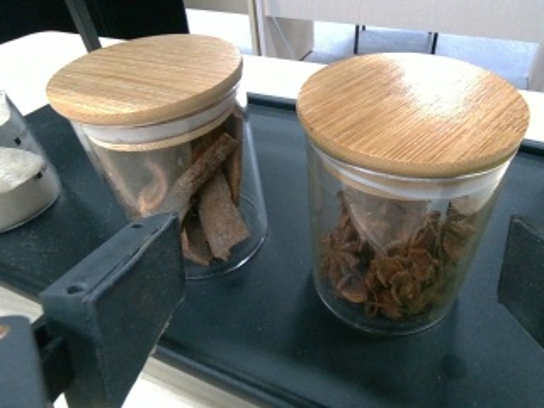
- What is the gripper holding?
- Nothing; its jaws are open
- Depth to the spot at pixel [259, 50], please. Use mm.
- Approx. 1669 millimeters
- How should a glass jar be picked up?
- Gently, by its glass sides, keeping it upright
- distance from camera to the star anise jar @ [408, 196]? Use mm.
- Approx. 96 millimeters
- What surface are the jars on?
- The jars are standing on a flat black surface with a raised edge.
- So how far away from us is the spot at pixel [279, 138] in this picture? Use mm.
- Approx. 254 millimeters
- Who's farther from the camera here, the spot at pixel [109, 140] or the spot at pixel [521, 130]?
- The spot at pixel [109, 140]
